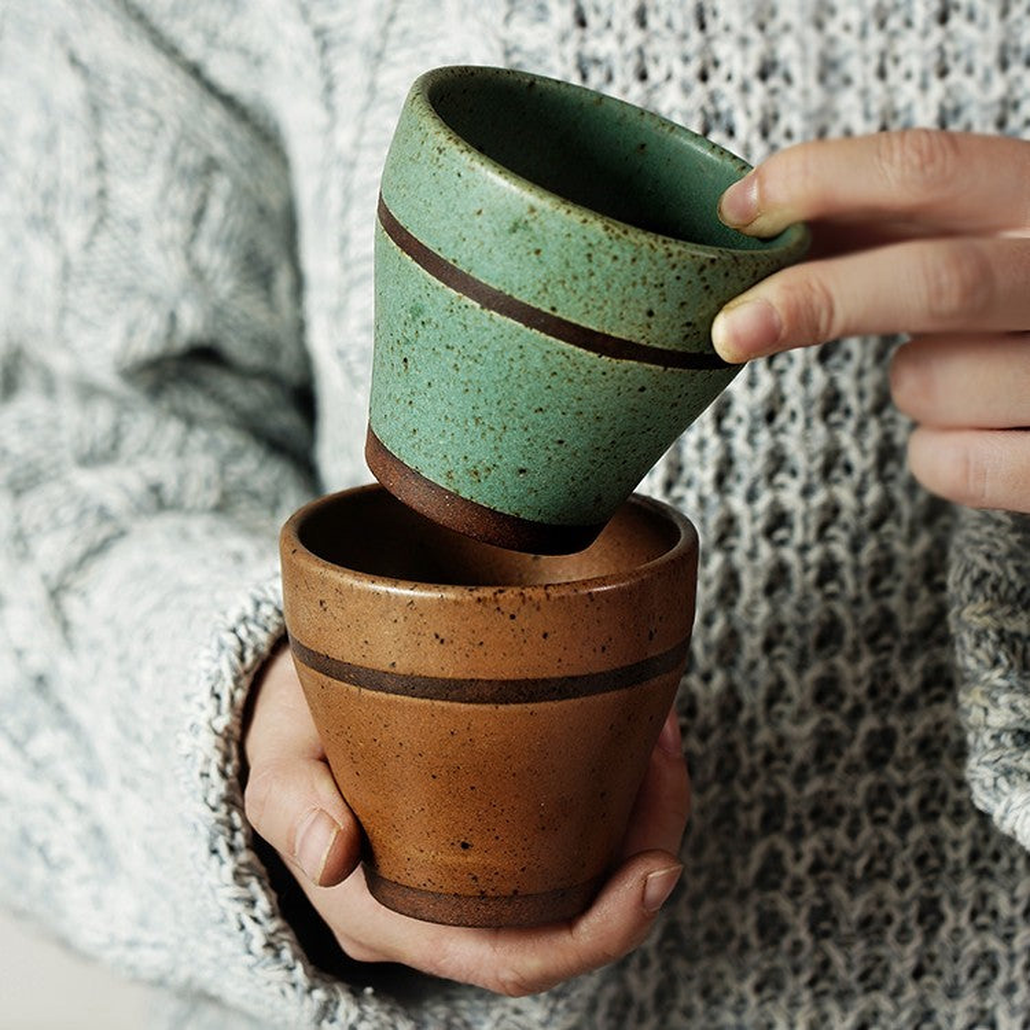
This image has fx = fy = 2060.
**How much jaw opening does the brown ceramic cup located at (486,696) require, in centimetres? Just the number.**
9

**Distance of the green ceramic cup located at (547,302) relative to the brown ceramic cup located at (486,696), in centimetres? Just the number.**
7

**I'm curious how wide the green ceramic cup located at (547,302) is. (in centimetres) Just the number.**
8

